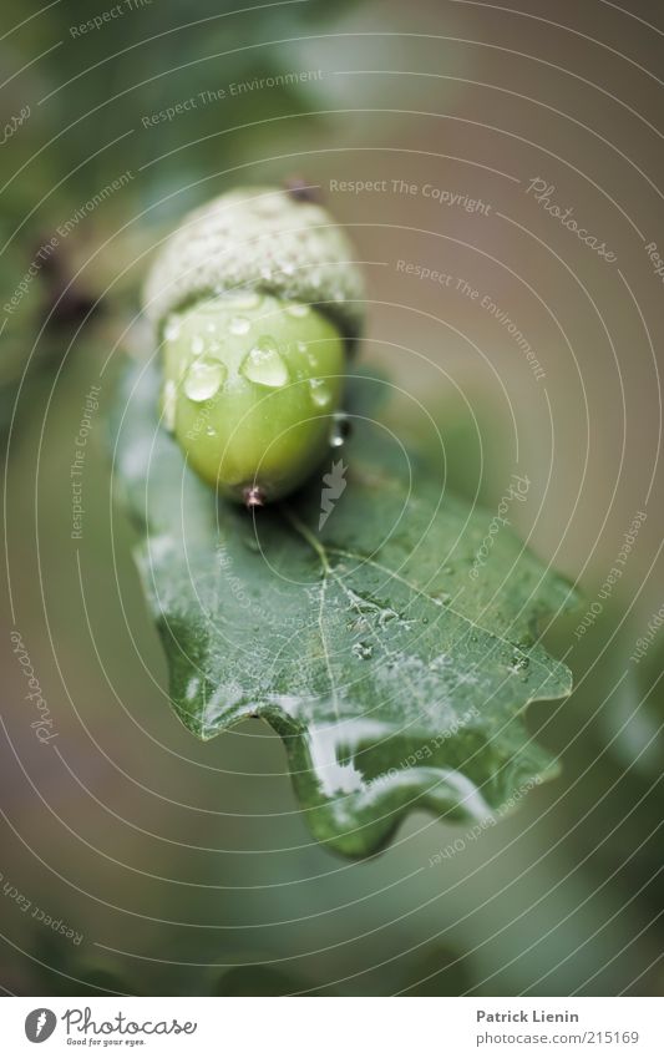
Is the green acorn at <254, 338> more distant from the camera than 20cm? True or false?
False.
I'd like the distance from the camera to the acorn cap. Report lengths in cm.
9.3
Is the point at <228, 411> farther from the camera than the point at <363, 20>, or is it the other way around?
point at <363, 20>
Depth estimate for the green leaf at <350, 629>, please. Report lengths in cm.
9.2
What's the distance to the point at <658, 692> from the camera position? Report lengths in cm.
11.5
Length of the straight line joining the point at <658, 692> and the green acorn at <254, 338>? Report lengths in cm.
5.3
